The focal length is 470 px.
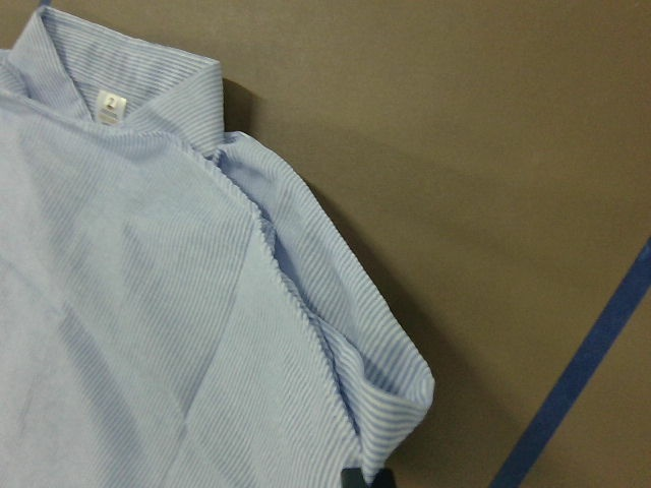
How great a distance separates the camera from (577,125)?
213 millimetres

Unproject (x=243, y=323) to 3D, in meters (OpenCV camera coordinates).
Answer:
(-0.040, 0.039, 0.224)

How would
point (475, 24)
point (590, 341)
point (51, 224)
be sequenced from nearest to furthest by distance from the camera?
point (590, 341) < point (475, 24) < point (51, 224)

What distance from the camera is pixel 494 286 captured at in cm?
22.4

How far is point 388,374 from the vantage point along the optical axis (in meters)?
0.18

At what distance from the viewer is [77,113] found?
30.8cm

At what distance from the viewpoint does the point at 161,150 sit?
0.26 meters

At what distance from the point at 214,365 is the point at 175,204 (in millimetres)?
87

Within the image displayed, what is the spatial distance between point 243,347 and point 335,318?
0.160 ft

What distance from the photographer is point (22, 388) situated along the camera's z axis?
11.68 inches

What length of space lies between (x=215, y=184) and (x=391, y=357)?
12.7 centimetres

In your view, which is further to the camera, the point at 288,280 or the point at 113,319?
the point at 113,319

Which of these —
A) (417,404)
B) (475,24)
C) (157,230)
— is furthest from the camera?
(157,230)

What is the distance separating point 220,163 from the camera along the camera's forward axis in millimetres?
255

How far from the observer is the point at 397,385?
0.580 ft

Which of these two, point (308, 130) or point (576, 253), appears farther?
point (308, 130)

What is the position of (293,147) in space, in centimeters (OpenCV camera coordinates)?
(-1.9, -5.3, 26.5)

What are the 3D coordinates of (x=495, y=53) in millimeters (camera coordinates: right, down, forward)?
(82, -91, 227)

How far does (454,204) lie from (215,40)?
177 mm

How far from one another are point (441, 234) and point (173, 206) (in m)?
0.14

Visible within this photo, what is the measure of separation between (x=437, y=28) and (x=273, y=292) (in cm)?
15.5

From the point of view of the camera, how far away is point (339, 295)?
0.21 meters

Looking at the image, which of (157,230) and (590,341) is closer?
(590,341)
